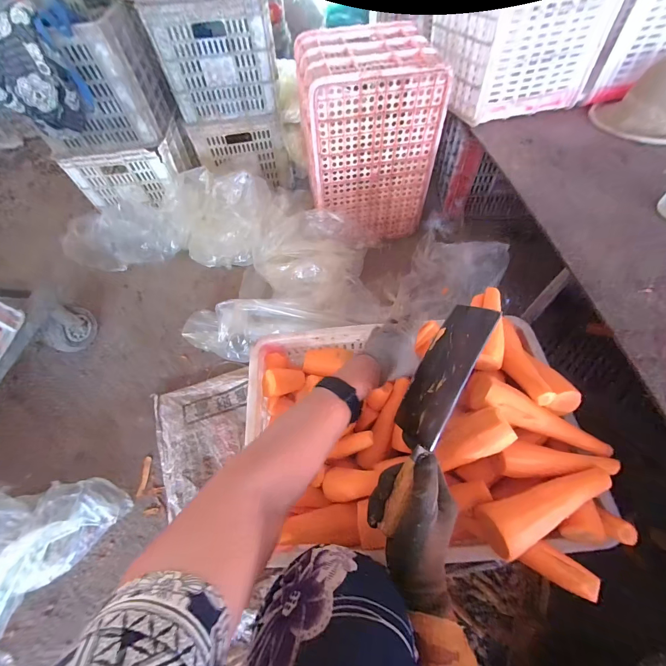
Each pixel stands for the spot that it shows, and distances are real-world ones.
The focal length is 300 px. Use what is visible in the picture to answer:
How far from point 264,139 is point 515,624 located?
1435mm

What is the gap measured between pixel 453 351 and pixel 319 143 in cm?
67.1

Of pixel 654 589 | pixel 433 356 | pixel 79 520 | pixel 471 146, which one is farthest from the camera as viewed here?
pixel 471 146

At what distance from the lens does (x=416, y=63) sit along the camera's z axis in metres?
0.687

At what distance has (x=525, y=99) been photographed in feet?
2.573

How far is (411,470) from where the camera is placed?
32.5 centimetres

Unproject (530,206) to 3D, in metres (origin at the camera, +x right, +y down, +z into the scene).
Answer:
(0.395, -0.253, 0.608)

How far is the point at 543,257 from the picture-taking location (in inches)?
32.42

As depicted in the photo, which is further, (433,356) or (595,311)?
(595,311)

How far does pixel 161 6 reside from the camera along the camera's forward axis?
76.7cm

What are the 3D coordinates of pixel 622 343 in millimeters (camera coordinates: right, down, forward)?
(414, 15, 435)

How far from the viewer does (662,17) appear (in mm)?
693

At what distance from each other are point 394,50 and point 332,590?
102.6 cm

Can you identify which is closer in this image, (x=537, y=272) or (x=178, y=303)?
(x=537, y=272)

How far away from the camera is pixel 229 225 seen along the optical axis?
3.057 feet

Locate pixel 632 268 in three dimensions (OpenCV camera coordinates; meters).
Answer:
(0.489, -0.106, 0.497)

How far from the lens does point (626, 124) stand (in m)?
0.740

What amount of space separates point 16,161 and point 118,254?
104.1cm

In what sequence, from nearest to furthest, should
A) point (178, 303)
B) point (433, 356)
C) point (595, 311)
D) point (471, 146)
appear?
point (433, 356), point (595, 311), point (471, 146), point (178, 303)

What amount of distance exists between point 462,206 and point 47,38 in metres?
1.183

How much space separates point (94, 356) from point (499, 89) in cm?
131.9

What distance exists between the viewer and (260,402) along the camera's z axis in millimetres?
534

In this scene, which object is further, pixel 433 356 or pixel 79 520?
pixel 79 520
